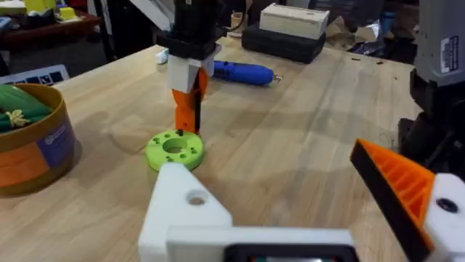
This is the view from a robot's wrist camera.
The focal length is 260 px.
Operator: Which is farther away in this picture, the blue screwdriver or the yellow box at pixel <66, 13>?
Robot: the yellow box
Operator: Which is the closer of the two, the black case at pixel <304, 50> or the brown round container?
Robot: the brown round container
